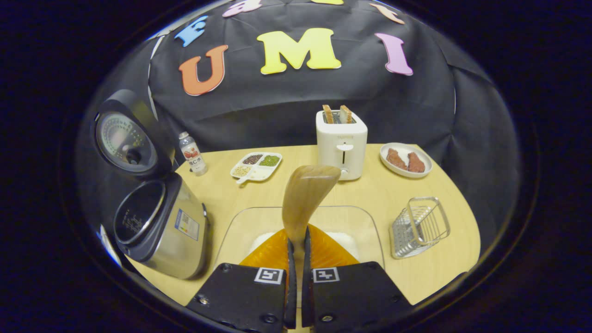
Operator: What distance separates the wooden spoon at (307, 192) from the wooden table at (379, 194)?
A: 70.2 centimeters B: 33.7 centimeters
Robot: B
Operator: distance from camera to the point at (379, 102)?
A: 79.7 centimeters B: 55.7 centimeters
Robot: B
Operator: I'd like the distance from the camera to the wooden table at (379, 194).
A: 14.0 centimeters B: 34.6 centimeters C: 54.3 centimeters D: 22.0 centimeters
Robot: B
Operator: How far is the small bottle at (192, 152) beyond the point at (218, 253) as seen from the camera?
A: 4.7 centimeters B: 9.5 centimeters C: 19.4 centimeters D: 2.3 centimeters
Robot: C
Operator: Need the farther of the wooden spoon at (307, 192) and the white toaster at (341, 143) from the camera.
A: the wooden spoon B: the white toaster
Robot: B
